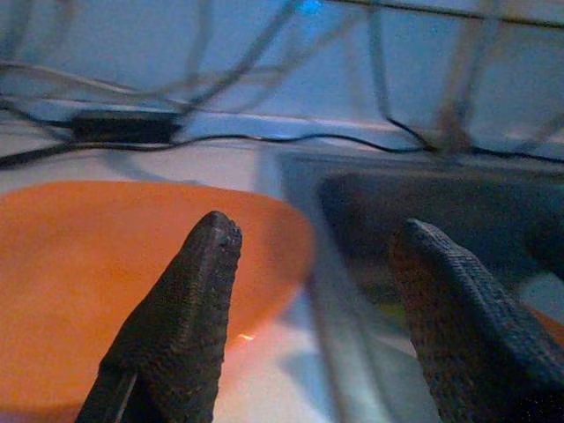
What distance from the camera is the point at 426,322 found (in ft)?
0.258

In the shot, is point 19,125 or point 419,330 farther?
point 19,125

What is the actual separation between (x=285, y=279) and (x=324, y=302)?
0.029 meters

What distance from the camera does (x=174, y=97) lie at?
0.496 metres

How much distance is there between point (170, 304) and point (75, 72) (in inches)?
20.65

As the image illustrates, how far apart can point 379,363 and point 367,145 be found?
16.28 inches

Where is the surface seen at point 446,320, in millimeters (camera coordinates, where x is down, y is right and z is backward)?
(21, 32, -70)

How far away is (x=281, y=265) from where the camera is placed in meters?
0.242

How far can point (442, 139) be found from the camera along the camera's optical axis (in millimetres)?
535

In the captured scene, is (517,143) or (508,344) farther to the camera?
(517,143)

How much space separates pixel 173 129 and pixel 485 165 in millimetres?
465

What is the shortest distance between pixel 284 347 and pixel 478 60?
0.487 metres

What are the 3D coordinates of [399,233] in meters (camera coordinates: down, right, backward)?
(0.005, 0.031, -0.097)

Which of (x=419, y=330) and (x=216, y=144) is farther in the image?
(x=216, y=144)

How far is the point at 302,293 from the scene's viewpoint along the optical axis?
22.7 cm

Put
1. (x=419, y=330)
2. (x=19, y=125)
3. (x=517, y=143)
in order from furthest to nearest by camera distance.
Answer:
(x=517, y=143) → (x=19, y=125) → (x=419, y=330)

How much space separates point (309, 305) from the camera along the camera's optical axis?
217 mm

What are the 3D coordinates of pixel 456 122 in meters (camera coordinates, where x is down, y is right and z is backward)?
(-0.136, 0.250, -0.514)

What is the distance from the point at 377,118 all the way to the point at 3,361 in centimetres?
51.6

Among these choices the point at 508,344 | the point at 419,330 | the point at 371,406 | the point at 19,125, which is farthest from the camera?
the point at 19,125

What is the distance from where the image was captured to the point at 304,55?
0.492 metres

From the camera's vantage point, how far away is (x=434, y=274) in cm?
7.6

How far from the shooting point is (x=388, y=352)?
0.627 feet
